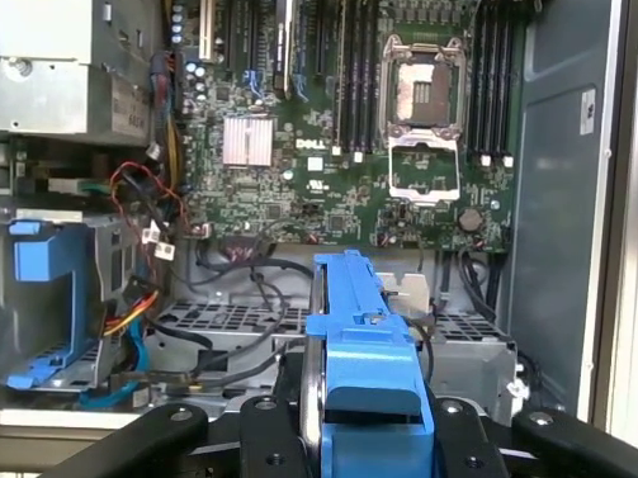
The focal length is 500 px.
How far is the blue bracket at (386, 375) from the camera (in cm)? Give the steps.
True span: about 2.0 cm
Edge pixels: (326, 381), (421, 372)
Span in pixels = sqrt((421 - 326)^2 + (381 - 372)^2) = 95 px
Distance = focal length * true span / span in pixels = 500 * 2.0 / 95 = 10.5 cm
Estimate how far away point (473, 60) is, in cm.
45.9
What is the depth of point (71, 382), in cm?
34.7
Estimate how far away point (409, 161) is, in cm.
46.5
